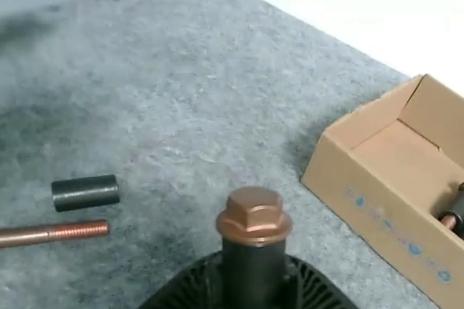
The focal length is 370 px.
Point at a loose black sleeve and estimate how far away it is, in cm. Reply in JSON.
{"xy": [86, 192], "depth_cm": 21.7}
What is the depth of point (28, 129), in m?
0.246
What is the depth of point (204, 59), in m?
0.354
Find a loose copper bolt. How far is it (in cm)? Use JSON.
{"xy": [52, 235], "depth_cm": 20.3}
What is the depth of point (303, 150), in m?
0.307
